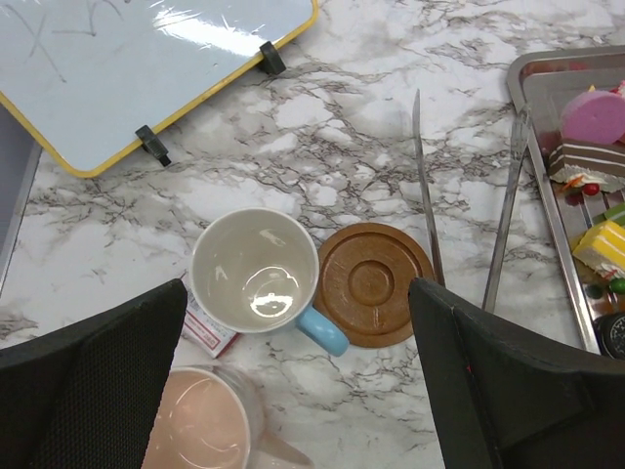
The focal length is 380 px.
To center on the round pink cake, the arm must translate right.
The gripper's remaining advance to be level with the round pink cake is 22 cm.
